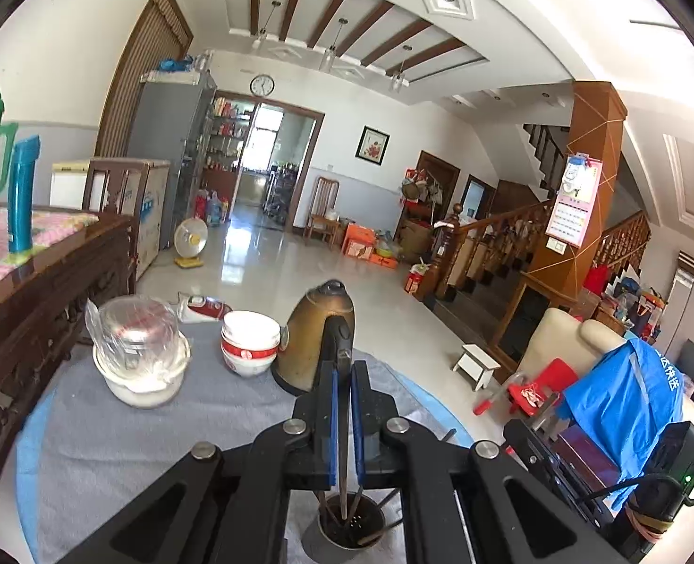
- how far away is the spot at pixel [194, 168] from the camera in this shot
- 9.6 ft
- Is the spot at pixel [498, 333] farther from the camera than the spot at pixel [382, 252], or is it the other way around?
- the spot at pixel [382, 252]
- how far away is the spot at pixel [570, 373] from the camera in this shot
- 4.3 ft
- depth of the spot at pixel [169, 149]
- 6.9 ft
